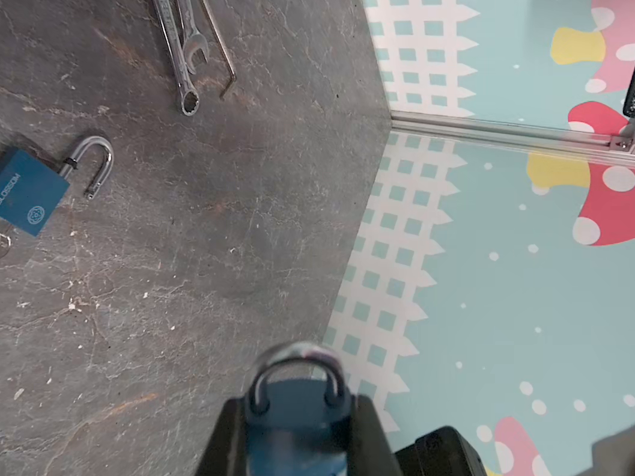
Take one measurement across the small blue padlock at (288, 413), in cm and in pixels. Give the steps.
Actual size ≈ 2.2 cm
Edge pixels: (244, 413), (349, 413)
Size in pixels = 349 - 244 = 105 px
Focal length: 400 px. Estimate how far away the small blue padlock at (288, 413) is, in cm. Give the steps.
Distance from the camera = focal length * actual size / size in pixels = 400 * 2.2 / 105 = 8.4 cm
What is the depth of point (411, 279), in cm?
76.2
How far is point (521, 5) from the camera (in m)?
0.567
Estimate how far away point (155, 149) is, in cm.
31.2
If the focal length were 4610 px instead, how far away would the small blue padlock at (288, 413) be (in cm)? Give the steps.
Distance from the camera = focal length * actual size / size in pixels = 4610 * 2.2 / 105 = 96.6 cm
